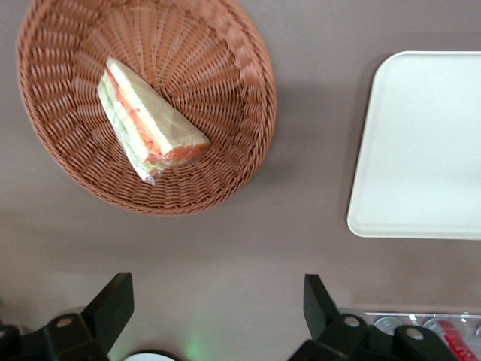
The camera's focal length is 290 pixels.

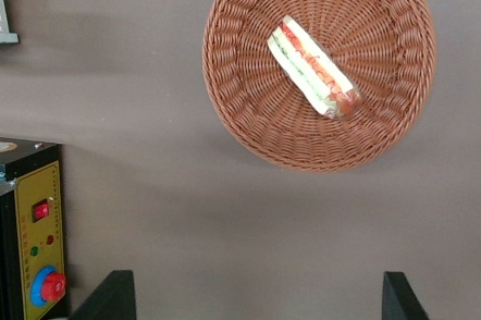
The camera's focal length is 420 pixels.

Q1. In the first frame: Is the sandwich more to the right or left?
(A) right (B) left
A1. B

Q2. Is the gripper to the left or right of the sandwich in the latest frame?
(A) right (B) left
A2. B

